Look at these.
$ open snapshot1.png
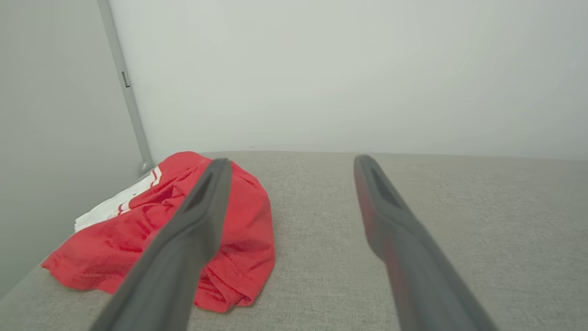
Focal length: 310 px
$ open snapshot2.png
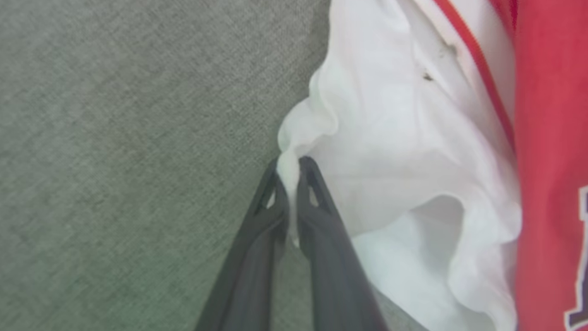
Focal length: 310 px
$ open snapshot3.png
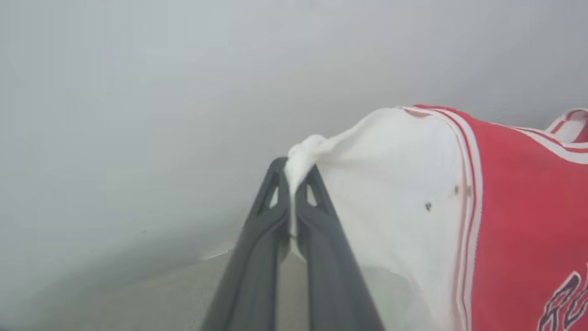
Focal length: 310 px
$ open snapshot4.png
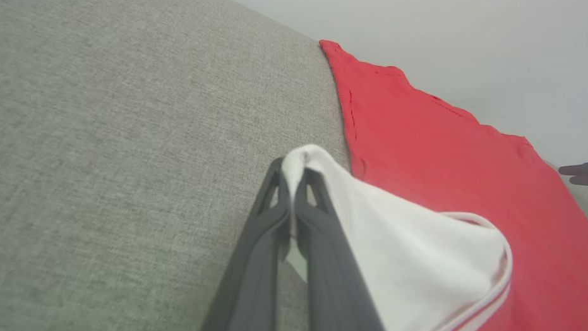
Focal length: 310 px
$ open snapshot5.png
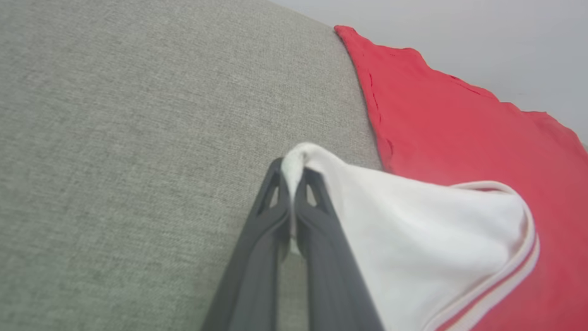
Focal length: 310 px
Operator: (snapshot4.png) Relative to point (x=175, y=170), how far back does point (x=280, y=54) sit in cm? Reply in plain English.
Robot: I'd say 12.8 cm.
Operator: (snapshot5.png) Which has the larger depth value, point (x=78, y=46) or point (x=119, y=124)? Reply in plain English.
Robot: Point (x=78, y=46) is deeper.
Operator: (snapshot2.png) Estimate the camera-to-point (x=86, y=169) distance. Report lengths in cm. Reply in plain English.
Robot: Roughly 10.0 cm.
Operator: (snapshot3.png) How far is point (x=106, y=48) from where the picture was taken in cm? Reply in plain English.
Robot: It's about 32.4 cm away.
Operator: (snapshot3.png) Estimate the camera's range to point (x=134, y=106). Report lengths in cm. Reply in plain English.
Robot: Close to 37.3 cm.
